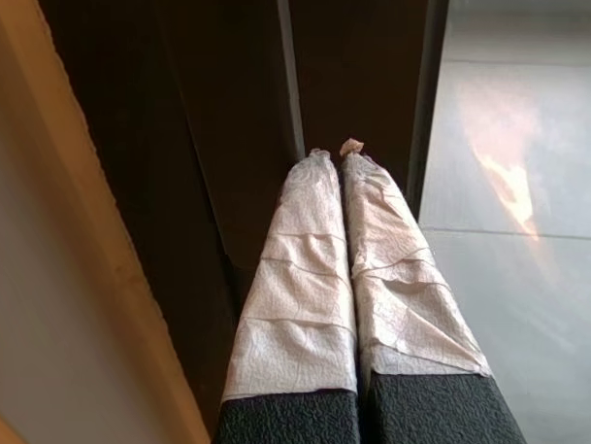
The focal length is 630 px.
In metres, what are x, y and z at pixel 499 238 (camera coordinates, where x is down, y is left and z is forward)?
(0.035, -0.451, 1.401)

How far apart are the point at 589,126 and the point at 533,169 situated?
21.9 cm

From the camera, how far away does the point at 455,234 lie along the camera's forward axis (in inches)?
55.80

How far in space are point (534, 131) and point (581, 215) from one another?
0.923 ft

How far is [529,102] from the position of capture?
167.3cm

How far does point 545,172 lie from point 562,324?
423 millimetres

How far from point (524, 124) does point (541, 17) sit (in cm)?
43.0

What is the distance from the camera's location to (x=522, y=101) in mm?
1681

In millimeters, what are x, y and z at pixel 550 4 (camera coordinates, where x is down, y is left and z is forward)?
(-628, -736, 1804)

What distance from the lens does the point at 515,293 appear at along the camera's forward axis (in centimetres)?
130.6

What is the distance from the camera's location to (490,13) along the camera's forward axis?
6.109ft

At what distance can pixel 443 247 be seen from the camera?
1.399 meters

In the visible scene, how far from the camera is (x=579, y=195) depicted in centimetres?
145.6

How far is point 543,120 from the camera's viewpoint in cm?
162.2

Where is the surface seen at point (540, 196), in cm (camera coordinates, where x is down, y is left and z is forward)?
(-6.0, -56.8, 146.9)

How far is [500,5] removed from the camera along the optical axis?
1841 mm
